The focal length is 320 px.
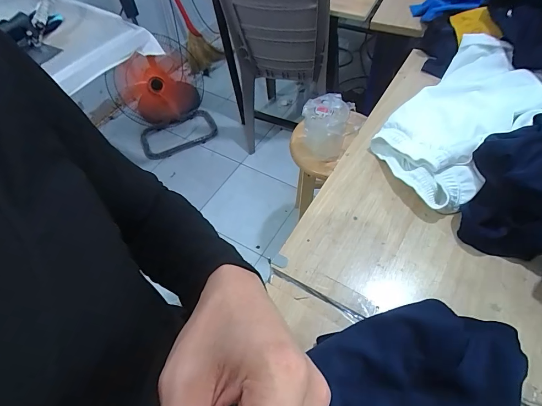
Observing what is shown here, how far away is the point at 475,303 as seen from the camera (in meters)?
0.488

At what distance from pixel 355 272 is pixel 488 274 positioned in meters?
0.225

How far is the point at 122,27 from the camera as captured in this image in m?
1.229

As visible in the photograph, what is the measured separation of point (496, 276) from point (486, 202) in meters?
0.127

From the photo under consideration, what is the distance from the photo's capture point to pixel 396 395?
39.1cm

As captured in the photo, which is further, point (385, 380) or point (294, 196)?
point (294, 196)

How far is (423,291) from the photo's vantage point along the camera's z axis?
0.505 metres

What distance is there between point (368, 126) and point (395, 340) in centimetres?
48.1

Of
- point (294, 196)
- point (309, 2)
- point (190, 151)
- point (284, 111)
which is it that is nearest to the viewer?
point (309, 2)

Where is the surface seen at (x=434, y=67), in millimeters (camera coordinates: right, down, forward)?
(458, -377, 853)

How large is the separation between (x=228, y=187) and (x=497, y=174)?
4.968ft

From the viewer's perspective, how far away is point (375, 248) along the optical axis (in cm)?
56.0

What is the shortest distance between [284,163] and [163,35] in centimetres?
124.5

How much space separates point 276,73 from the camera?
1.496 m

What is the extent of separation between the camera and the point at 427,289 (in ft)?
1.662

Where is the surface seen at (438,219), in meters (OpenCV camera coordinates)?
(0.319, 0.032, 0.580)

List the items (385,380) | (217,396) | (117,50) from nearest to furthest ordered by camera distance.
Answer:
(217,396), (385,380), (117,50)

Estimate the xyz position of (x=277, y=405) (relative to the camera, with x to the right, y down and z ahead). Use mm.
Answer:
(3, 83, 132)

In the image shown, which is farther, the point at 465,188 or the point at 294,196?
the point at 294,196

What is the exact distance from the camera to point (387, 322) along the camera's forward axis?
43.5cm

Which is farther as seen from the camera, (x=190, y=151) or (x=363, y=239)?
(x=190, y=151)

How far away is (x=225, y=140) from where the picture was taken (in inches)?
79.93

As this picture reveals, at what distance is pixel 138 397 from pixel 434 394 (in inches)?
13.86
